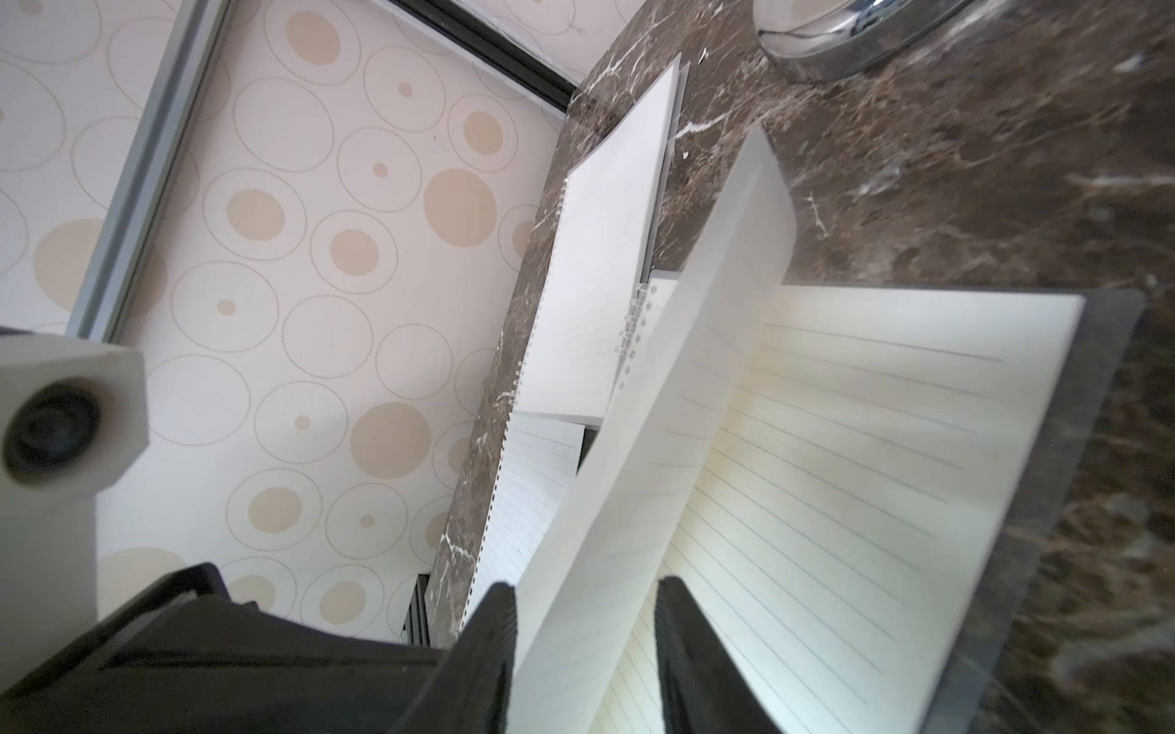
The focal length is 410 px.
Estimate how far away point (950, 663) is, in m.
0.10
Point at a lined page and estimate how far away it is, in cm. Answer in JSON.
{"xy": [842, 518], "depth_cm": 12.7}
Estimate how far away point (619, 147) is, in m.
0.37
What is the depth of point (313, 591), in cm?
56.6
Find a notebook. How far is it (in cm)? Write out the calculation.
Pixel: (609, 189)
Endpoints: (559, 417), (632, 109)
Span in the image = sqrt((632 - 559)**2 + (417 - 109)**2) = 317 px
Real span ~ 25.7 cm
Depth = focal length * real span / span in the image = 410 * 25.7 / 317 = 33.2 cm
